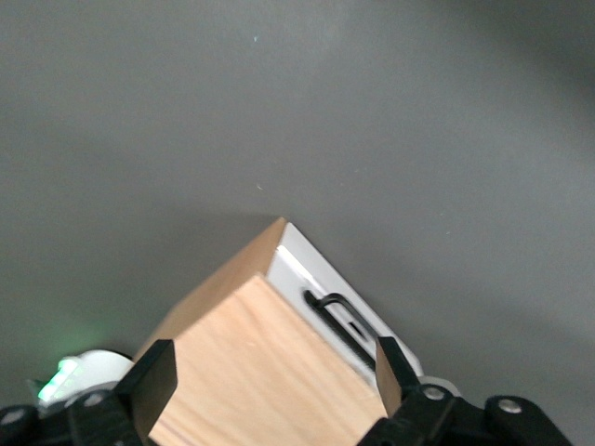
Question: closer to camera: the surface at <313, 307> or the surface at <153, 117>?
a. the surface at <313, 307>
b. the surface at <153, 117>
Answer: a

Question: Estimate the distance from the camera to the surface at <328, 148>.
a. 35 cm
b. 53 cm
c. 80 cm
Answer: b

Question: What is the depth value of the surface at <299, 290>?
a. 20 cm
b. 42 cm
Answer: b

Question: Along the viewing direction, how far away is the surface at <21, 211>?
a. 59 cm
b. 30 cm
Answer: a

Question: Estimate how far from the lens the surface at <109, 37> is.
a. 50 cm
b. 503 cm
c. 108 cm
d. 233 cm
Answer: a

